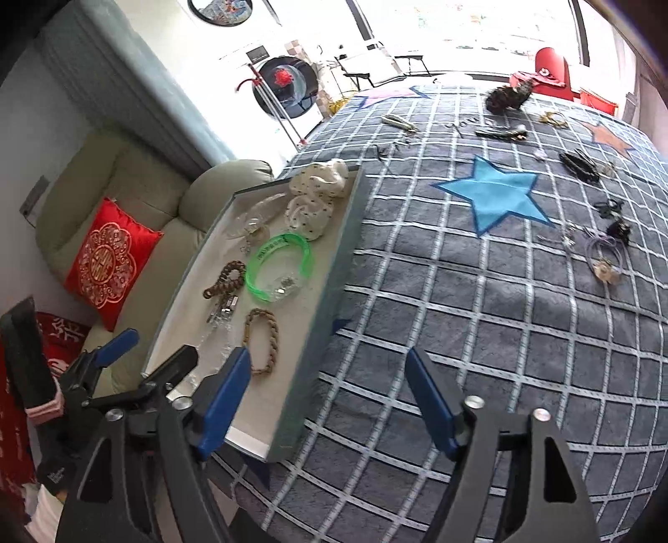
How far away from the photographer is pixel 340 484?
0.141 metres

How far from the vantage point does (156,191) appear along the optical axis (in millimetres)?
846

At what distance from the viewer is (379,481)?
133 millimetres

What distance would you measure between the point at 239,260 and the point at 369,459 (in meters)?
0.262

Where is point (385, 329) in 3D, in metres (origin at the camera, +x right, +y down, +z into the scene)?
(0.045, 0.034, 0.192)

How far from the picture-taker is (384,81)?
1237 millimetres

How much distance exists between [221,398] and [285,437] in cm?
10.0

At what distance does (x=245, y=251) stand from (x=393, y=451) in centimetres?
26.8

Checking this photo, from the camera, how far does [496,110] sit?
274 millimetres

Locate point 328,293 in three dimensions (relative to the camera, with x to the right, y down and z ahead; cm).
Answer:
(0.2, 0.6, 19.8)

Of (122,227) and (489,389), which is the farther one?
(122,227)

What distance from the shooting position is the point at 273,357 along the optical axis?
0.698 ft

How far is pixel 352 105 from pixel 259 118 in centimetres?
82.0

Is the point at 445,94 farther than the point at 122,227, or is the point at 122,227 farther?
the point at 122,227

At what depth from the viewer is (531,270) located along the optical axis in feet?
0.527

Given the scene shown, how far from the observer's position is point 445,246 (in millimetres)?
206

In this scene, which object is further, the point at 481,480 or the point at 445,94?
the point at 445,94

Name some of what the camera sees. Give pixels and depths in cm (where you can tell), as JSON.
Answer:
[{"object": "grey checked tablecloth", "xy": [480, 334], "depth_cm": 15.9}, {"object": "purple cord pendant", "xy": [603, 264]}, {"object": "blue star", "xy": [493, 194], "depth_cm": 21.2}]
